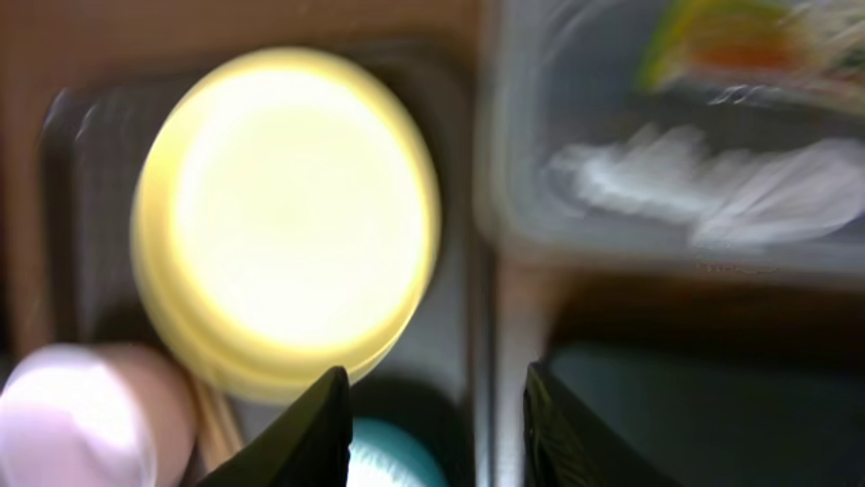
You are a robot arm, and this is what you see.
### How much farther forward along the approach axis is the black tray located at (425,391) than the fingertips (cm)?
11.9 centimetres

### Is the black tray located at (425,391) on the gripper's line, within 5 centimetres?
no

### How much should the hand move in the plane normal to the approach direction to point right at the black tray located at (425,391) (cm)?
left: 0.3 centimetres / down: 11.0 centimetres

